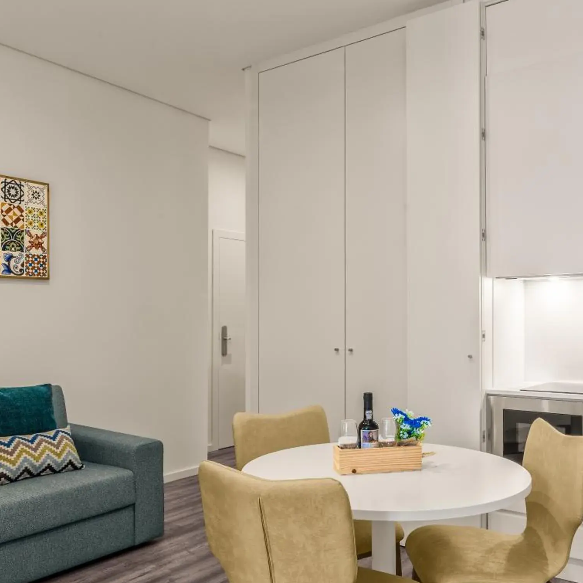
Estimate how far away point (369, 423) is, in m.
2.295
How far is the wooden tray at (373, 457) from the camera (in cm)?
220.1
